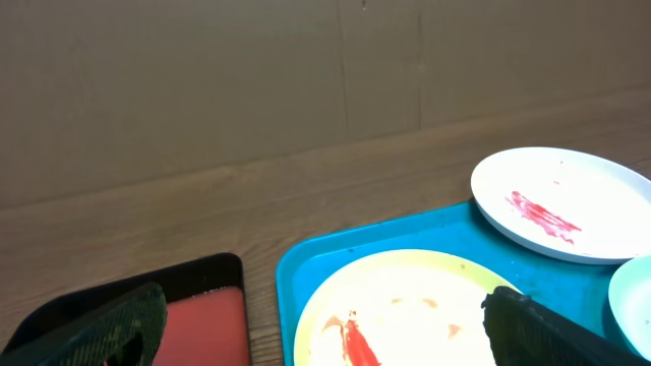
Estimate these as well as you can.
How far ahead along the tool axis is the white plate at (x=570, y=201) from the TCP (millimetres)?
254
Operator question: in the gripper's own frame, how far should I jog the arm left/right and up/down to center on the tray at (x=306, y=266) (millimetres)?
left: 22, down: 161
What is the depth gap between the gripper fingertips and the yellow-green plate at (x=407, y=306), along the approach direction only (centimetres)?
14.2
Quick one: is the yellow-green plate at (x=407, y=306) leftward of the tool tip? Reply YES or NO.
NO
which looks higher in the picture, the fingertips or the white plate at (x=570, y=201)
the white plate at (x=570, y=201)
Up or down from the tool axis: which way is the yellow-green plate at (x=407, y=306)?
down
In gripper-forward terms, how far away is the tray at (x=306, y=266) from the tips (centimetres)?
20.5
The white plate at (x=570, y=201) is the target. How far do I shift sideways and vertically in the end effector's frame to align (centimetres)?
right: 27.5, down: 10.9
